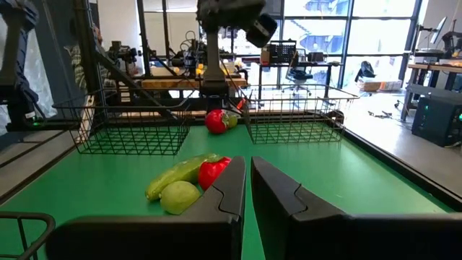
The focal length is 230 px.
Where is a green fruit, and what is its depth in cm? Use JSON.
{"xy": [180, 194], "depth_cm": 35.4}
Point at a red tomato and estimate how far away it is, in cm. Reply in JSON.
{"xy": [217, 116], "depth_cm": 68.7}
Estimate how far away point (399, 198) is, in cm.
39.6
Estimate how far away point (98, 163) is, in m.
0.526
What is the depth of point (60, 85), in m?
2.377
